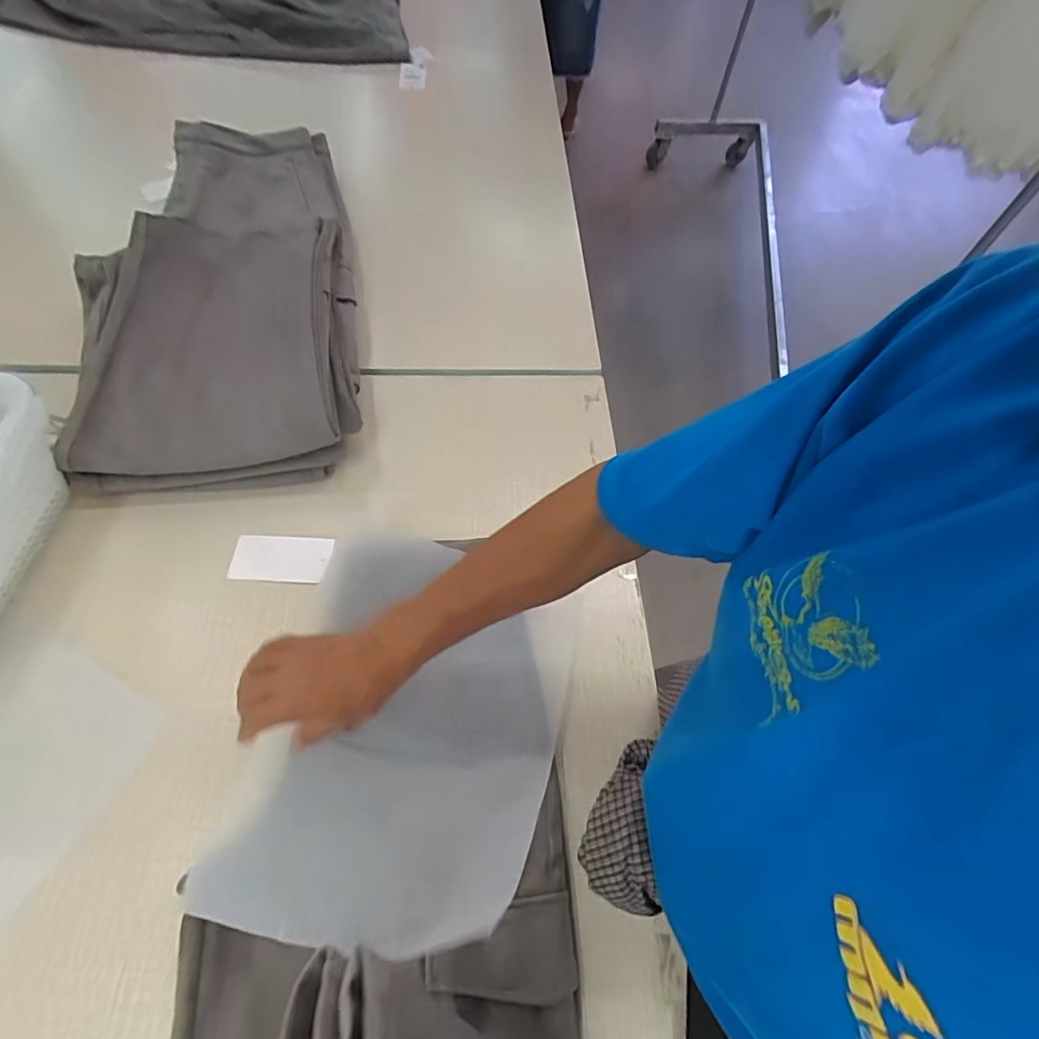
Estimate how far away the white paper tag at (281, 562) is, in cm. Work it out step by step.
Endpoints: (232, 556), (329, 562)
Physical span ≈ 11.1 cm
Span in the image = √((329 − 232)² + (562 − 556)²) = 97 px
Focal length ≈ 550 px
Depth = focal length × physical span ÷ span in the image = 550 × 11.1 ÷ 97 = 62.9 cm
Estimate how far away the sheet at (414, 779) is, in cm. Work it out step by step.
Endpoints: (456, 550), (307, 947)
Physical span ≈ 37.8 cm
Span in the image = √((456 − 307)² + (947 − 550)²) = 424 px
Depth = focal length × physical span ÷ span in the image = 550 × 37.8 ÷ 424 = 49.0 cm
